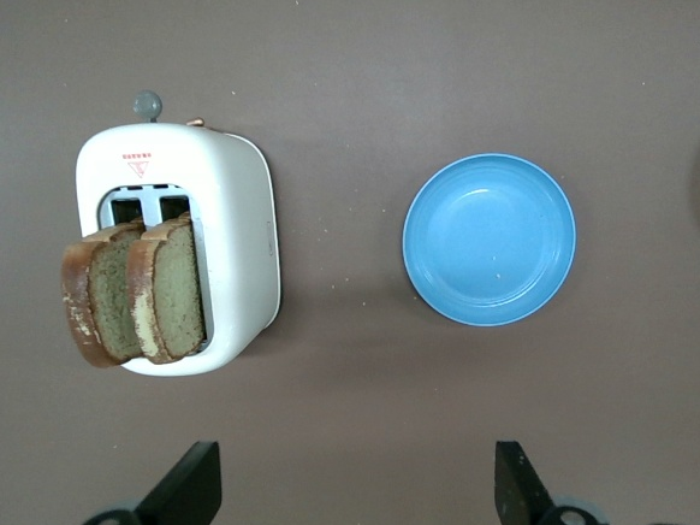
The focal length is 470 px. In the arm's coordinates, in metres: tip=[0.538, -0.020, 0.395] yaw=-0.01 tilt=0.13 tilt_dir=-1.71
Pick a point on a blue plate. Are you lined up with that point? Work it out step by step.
Blue plate: pixel (490, 222)
Spot straight below the gripper: (385, 253)
Error right in the image ≈ 0.123 m
Error up in the image ≈ 0.035 m
Image right, in the arm's axes = (cos(yaw), sin(yaw)) = (cos(-0.01), sin(-0.01)) = (1.000, -0.010)
Image up, in the arm's axes = (-sin(yaw), cos(yaw)) = (0.010, 1.000)
Move = error right × image right + error up × image up = 0.123 × (1.000, -0.010) + 0.035 × (0.010, 1.000) = (0.123, 0.034) m
Target = tip + move = (0.538, -0.020) + (0.123, 0.034) = (0.661, 0.014) m
Distance to move = √(0.123² + 0.034²) = 0.128 m
Lined up (within 0.02 m)? 0.128 ≥ 0.02, so no
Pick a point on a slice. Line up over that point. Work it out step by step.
Slice: pixel (94, 293)
Spot straight below the gripper: (385, 253)
Error right in the image ≈ -0.205 m
Error up in the image ≈ 0.015 m (measured parallel to the ground, though from here the point appears below the landing spot)
Image right, in the arm's axes = (cos(yaw), sin(yaw)) = (cos(-0.01), sin(-0.01)) = (1.000, -0.010)
Image up, in the arm's axes = (-sin(yaw), cos(yaw)) = (0.010, 1.000)
Move = error right × image right + error up × image up = -0.205 × (1.000, -0.010) + 0.015 × (0.010, 1.000) = (-0.205, 0.017) m
Target = tip + move = (0.538, -0.020) + (-0.205, 0.017) = (0.333, -0.003) m
Distance to move = √((-0.205)² + 0.017²) = 0.206 m
Lined up to begin with (within 0.02 m)? 0.206 ≥ 0.02, so no
